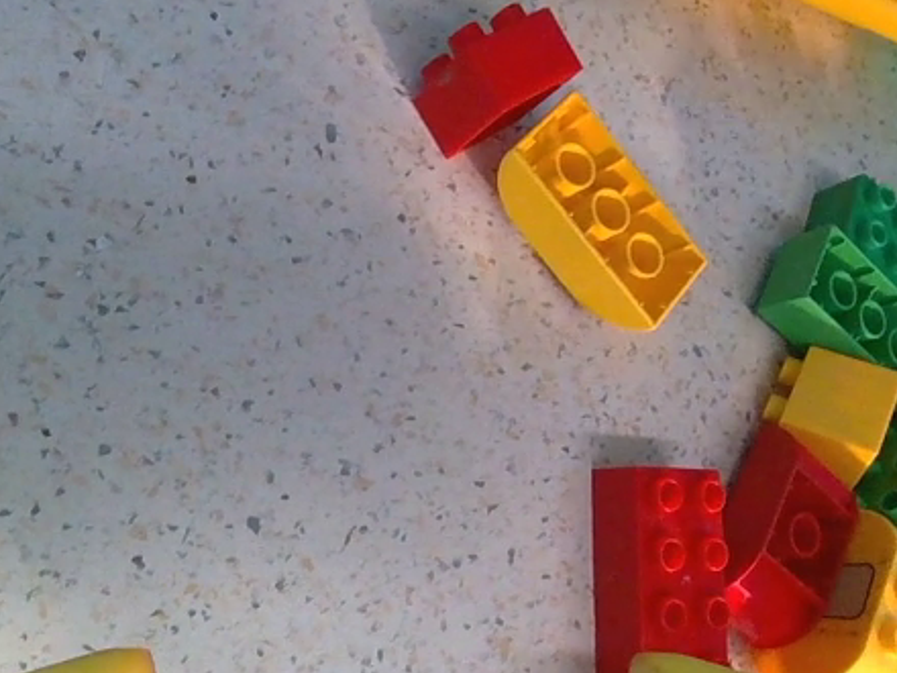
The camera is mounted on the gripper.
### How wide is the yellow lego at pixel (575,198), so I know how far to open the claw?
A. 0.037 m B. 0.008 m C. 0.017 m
A

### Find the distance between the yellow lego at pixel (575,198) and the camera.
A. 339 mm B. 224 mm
B

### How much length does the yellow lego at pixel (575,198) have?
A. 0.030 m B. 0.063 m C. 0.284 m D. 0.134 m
B

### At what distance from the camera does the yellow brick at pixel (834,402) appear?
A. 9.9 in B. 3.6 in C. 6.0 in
A

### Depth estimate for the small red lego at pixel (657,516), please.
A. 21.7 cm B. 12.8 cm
A

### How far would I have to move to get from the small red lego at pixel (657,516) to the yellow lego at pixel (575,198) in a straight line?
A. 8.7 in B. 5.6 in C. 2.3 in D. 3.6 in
D

